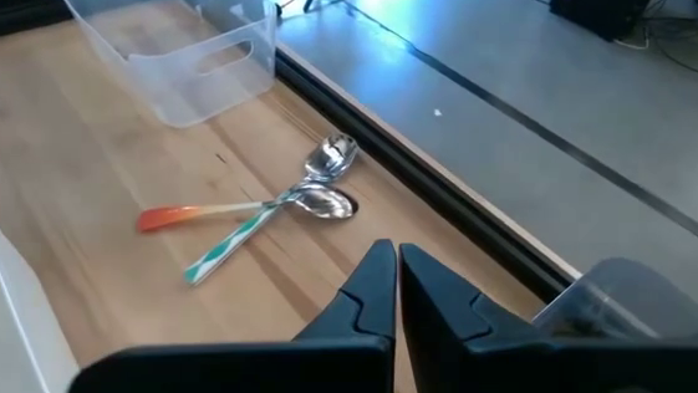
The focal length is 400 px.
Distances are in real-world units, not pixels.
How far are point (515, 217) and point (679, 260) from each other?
0.576 metres

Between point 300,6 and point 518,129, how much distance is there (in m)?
1.444

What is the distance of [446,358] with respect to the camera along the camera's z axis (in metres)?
0.065

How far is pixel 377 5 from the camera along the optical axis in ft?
7.876

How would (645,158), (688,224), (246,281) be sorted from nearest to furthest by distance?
(246,281), (688,224), (645,158)

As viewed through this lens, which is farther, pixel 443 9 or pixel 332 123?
pixel 443 9

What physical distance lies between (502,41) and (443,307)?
2.473 metres

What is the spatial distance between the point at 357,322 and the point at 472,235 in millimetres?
270

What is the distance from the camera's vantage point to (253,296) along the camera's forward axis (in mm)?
282

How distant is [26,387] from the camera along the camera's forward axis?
166 millimetres

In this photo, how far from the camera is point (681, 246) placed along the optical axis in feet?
4.537

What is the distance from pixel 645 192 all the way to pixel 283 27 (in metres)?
1.890

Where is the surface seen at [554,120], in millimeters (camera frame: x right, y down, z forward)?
(944, -352, 1794)

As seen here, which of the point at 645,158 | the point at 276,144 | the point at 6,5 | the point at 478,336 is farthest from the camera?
the point at 645,158

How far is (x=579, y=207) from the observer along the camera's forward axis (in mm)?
1482

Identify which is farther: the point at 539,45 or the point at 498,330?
the point at 539,45

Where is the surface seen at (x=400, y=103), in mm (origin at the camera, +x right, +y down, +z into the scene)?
(234, -423, 1821)

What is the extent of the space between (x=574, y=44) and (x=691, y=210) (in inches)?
46.87

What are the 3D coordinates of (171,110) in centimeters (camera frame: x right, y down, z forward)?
(-16.1, -7.9, 37.1)

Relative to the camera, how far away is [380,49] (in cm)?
209.6

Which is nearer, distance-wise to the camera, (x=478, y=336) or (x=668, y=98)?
(x=478, y=336)

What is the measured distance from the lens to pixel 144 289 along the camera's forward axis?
283 mm

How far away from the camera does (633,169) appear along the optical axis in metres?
1.613
